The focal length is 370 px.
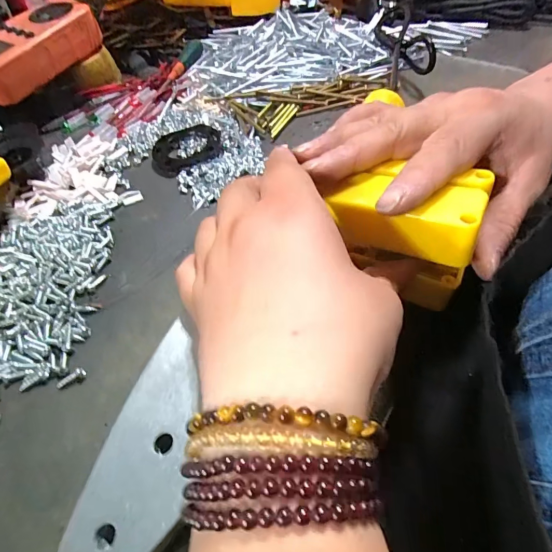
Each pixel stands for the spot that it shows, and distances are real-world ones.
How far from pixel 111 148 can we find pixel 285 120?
157mm

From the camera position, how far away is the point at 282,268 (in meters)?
0.117

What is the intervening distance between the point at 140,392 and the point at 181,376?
1.9 cm

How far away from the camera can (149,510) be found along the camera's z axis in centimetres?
13.6

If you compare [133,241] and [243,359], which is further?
[133,241]

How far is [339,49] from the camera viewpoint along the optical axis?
389 mm

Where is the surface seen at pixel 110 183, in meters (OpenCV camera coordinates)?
(-0.132, -0.073, 0.292)

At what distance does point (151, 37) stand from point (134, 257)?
0.366 m

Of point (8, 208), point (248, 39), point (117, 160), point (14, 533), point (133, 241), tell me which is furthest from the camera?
point (248, 39)

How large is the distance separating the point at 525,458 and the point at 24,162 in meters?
0.368

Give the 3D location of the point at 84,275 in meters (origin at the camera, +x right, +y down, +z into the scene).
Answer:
(-0.121, 0.000, 0.231)

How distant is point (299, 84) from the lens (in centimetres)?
36.5

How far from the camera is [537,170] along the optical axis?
192 mm

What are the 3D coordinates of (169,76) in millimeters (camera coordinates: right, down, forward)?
(-112, -210, 386)

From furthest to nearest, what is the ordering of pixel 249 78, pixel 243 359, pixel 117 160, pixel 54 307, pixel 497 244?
pixel 249 78 → pixel 117 160 → pixel 54 307 → pixel 497 244 → pixel 243 359

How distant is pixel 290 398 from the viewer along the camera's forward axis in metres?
0.095

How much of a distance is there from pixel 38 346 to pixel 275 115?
0.259 metres

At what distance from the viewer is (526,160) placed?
0.191 meters

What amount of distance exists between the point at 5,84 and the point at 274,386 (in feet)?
1.246

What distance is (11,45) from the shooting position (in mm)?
322

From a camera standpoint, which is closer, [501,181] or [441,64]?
[501,181]

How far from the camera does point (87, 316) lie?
0.701 feet

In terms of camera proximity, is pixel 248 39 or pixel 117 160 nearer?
pixel 117 160
